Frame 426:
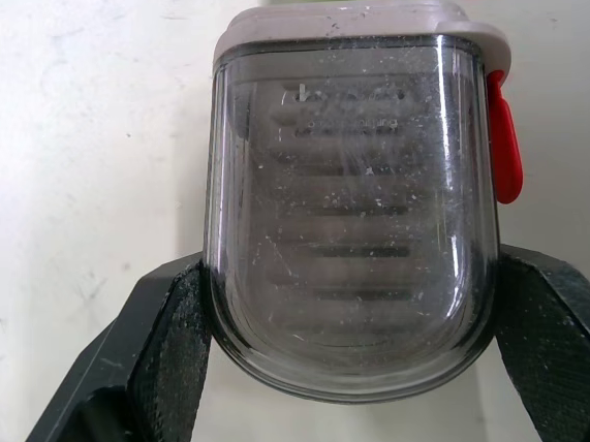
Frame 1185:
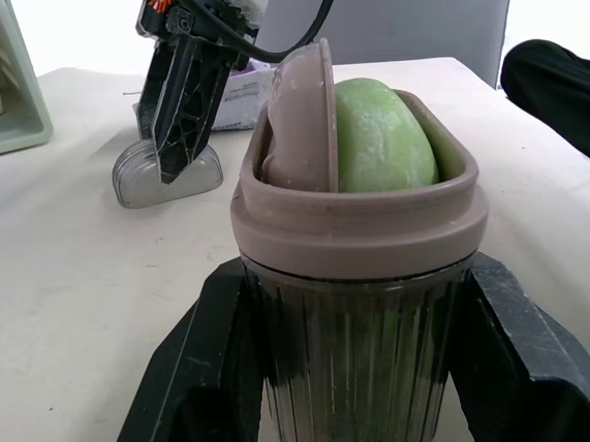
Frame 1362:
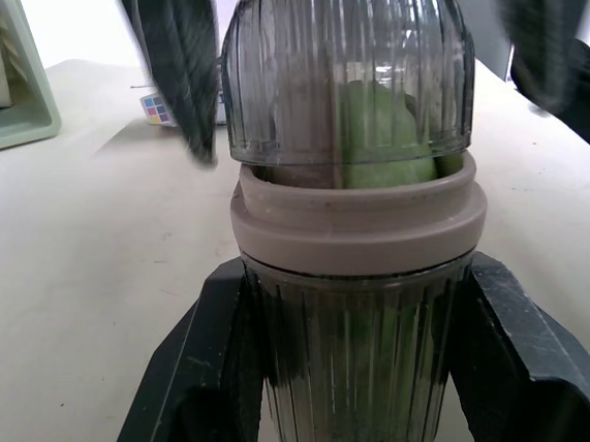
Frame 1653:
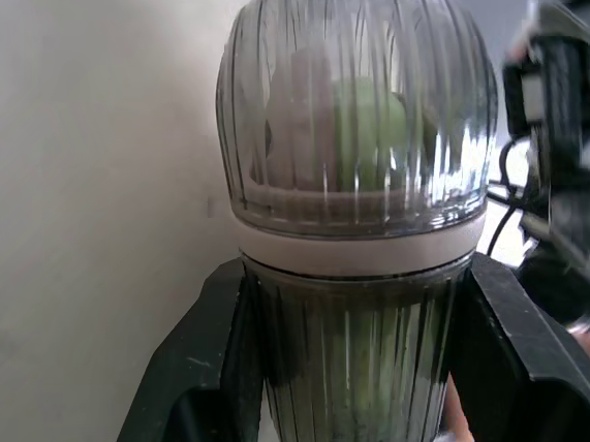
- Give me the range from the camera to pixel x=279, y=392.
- The distance from the camera to pixel x=279, y=392 comes out to 8.1 cm.
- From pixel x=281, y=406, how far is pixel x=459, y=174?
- The distance separating pixel x=281, y=406 and pixel x=459, y=174 is roughly 5.7 cm.
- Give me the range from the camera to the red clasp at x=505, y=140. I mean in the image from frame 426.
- The red clasp at x=505, y=140 sits 8.9 cm from the camera.
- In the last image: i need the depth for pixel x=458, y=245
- The distance from the camera to pixel x=458, y=245 is 6.3 cm.
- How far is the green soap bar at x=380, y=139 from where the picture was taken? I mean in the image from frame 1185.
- The camera sees the green soap bar at x=380, y=139 at a depth of 6.5 cm.
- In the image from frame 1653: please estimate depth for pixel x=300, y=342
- The distance from the camera to pixel x=300, y=342 comes out to 6.9 cm.
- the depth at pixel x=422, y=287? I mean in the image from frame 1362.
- Pixel x=422, y=287 appears at a camera distance of 6.2 cm.
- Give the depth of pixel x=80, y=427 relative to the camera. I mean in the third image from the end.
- As far as I can tell, pixel x=80, y=427 is 13.2 cm from the camera.
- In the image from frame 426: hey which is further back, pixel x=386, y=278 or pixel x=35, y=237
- Between pixel x=386, y=278 and pixel x=35, y=237, the more distant from the lens is pixel x=35, y=237.
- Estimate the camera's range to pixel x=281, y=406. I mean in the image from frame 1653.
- The range from the camera to pixel x=281, y=406 is 8.2 cm.
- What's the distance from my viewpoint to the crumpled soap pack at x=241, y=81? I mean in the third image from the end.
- From the lens, the crumpled soap pack at x=241, y=81 is about 33.6 cm away.
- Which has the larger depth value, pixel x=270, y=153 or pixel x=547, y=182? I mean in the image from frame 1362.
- As for pixel x=270, y=153 and pixel x=547, y=182, the farther away is pixel x=547, y=182.
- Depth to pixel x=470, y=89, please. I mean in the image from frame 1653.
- The distance from the camera to pixel x=470, y=89 is 6.1 cm.
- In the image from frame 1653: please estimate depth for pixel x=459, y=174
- As far as I can tell, pixel x=459, y=174 is 6.1 cm from the camera.
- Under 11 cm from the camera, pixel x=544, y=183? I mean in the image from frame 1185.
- no
